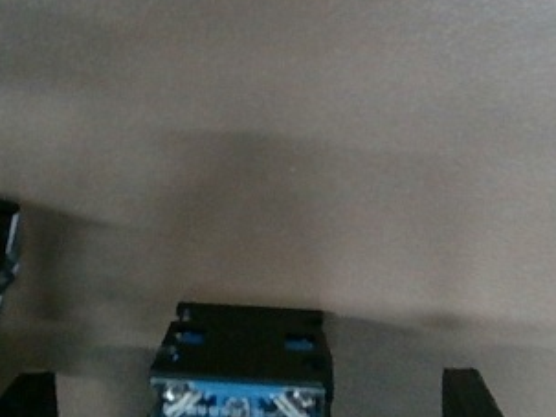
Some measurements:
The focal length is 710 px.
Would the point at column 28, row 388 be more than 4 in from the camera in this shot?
yes
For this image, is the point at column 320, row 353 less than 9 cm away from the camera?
no
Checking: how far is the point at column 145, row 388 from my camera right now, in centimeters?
16.8 cm
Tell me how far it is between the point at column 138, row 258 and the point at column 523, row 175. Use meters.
0.083 m
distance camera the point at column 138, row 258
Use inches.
6.1 in
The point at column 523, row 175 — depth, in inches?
5.6 in
